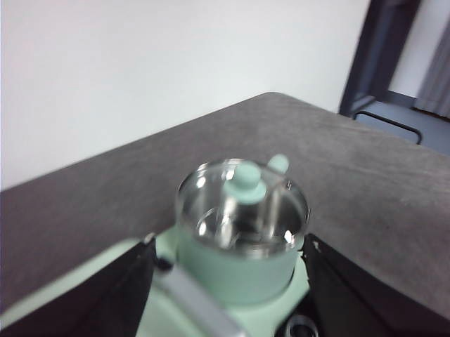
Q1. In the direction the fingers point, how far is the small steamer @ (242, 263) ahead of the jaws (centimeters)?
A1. 16.0

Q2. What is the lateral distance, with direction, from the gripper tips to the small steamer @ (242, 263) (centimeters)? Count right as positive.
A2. +1.1

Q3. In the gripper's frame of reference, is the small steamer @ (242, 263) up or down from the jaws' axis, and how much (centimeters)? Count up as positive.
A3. -12.9

